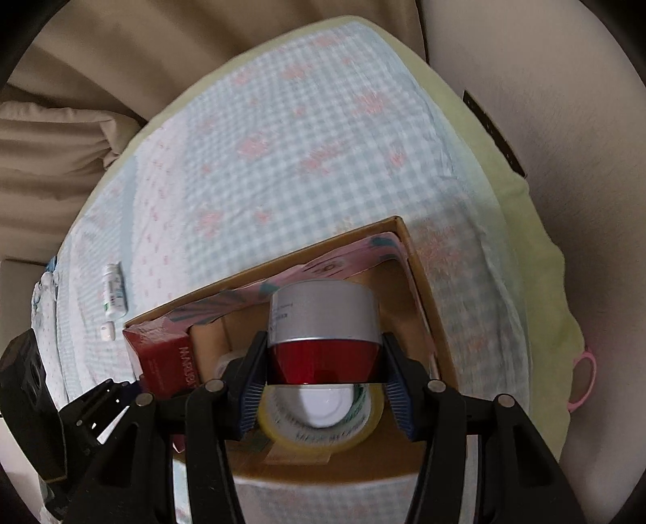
<question>Farther one, the red-capped jar or the cardboard box at column 234, row 330?
A: the red-capped jar
B: the cardboard box</question>
<answer>B</answer>
<question>What's the red-capped jar's width?
A: 8.8 cm
B: 4.8 cm</question>
<answer>B</answer>
